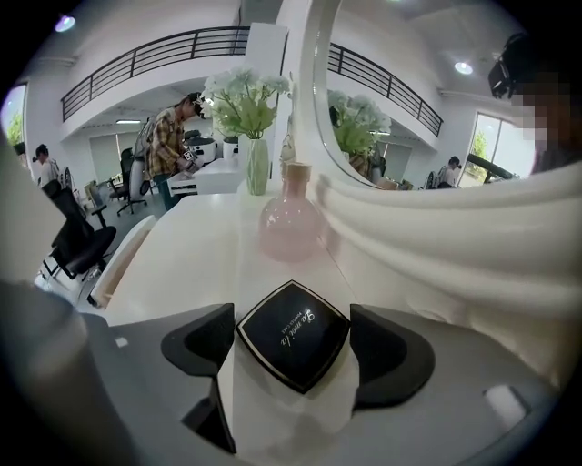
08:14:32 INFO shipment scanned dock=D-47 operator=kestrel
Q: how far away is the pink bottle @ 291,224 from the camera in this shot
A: ~15.7 centimetres
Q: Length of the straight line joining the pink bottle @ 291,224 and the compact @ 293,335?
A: ~11.1 centimetres
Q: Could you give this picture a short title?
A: Gripper at a White Vanity Table
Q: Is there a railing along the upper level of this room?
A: Yes, there is.
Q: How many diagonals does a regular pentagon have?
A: A regular pentagon has five diagonals.
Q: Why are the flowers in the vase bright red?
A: They aren't red; they're whitish.
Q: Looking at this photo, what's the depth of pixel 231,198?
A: ~53.5 centimetres
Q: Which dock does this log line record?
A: The log line records dock D-47.
